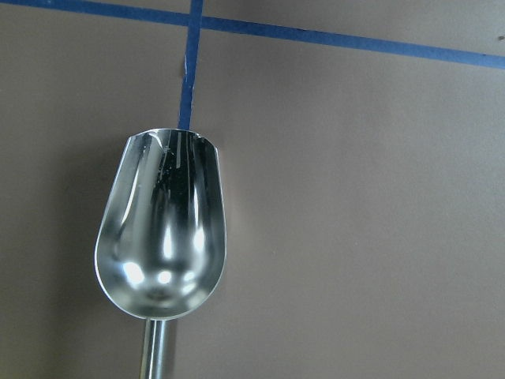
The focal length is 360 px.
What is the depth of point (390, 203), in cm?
32.5
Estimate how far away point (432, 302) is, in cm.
33.6
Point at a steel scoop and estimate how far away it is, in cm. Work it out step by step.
Pixel: (161, 229)
Edge pixels: (98, 237), (222, 270)
Span in the image = √((222 − 98)² + (270 − 237)²) = 128 px
Actual span ≈ 9.8 cm
Depth = focal length × actual span ÷ span in the image = 360 × 9.8 ÷ 128 = 27.6 cm
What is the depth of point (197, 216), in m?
0.293
